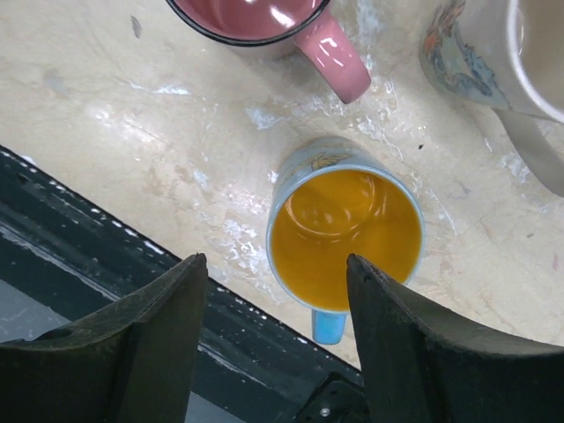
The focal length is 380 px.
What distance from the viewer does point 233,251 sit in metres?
0.33

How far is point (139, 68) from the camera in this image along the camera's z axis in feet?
0.94

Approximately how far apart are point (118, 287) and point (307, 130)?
0.21 meters

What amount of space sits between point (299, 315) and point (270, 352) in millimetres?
47

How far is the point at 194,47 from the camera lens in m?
0.28

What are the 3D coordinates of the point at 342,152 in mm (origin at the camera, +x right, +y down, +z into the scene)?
(35, -34, 221)

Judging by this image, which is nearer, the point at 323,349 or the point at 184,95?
the point at 184,95

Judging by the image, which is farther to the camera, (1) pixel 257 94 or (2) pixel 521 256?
(2) pixel 521 256

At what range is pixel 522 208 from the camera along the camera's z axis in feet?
1.02

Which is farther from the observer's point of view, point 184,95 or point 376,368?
point 184,95

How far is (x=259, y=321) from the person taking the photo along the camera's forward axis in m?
0.35

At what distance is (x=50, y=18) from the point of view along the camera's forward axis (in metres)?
0.28

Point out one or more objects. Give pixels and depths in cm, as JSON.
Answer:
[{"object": "pink mug", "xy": [330, 57], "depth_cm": 17.8}, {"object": "mottled beige desk", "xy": [119, 132], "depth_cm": 30.1}, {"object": "blue mug", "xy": [343, 233], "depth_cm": 28.9}]

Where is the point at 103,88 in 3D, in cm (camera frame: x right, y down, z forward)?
(-13.6, -9.4, 29.1)

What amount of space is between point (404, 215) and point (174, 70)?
196 millimetres

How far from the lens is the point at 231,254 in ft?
1.09

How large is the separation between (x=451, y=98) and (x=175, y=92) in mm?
207

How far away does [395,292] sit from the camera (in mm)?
101
